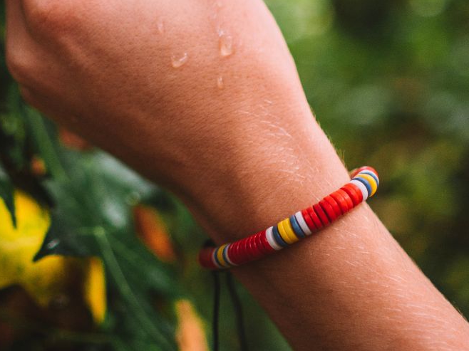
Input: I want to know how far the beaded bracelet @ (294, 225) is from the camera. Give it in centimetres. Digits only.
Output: 28.7
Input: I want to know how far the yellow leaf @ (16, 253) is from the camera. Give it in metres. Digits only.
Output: 0.390
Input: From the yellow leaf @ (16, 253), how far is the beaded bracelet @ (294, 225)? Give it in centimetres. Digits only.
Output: 15.0
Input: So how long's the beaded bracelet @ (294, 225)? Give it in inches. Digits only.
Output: 2.6
